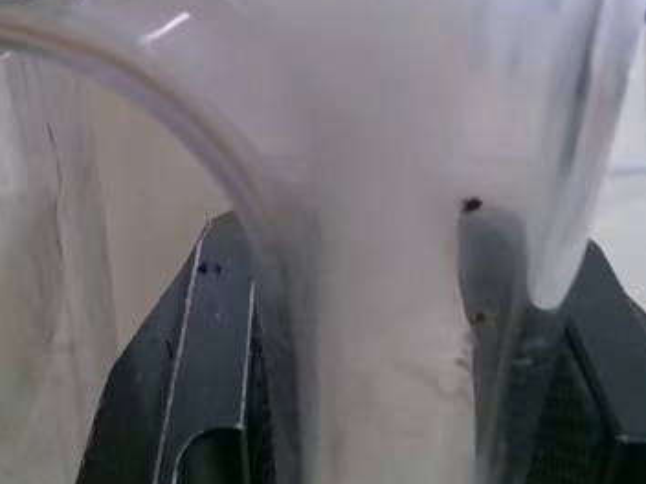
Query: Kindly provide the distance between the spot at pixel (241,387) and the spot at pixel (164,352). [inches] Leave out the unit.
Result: 0.3
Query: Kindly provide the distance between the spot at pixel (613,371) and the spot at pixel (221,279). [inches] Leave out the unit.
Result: 1.5
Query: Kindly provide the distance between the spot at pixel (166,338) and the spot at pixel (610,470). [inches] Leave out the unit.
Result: 1.6
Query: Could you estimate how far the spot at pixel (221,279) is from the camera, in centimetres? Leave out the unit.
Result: 7.3
